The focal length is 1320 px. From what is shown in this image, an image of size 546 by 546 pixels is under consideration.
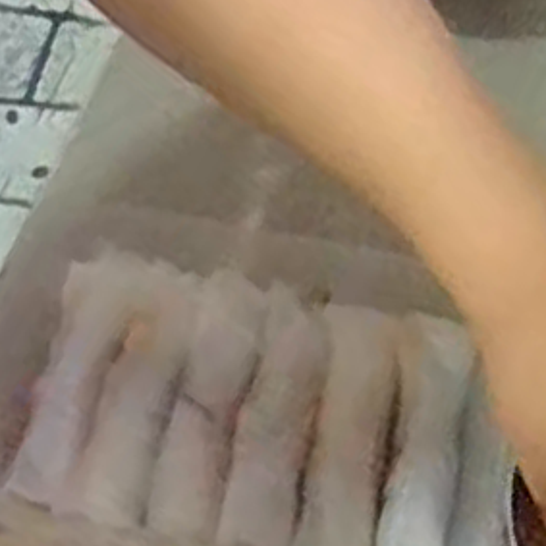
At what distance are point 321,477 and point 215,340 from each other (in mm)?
58

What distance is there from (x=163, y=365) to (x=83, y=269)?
46 mm

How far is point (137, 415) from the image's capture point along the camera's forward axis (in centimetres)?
43.3

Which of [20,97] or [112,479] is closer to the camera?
[112,479]

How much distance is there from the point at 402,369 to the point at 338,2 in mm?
147

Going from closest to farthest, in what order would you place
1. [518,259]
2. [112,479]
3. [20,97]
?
[518,259], [112,479], [20,97]

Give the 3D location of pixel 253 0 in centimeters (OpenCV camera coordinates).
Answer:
(-0.5, -7.3, 35.5)

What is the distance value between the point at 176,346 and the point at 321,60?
0.13 meters

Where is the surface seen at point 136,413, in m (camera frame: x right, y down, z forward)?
(-0.043, 0.045, 0.433)

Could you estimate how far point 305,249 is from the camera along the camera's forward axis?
45.2cm

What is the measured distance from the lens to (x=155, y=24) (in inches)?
14.97

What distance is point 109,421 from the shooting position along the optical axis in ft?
1.42

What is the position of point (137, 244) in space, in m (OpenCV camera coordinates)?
(-0.046, -0.010, 0.459)

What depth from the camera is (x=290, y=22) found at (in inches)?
13.85

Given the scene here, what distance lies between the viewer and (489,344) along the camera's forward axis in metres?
0.36

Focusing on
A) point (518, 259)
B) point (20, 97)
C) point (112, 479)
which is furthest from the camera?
point (20, 97)

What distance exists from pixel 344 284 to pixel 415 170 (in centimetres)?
10.9

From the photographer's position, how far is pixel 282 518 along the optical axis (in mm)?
419

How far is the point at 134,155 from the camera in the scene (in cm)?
49.3

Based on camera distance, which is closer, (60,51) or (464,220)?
(464,220)

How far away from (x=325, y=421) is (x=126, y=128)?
13.9cm

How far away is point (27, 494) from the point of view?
1.385 ft

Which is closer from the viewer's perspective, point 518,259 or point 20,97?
point 518,259
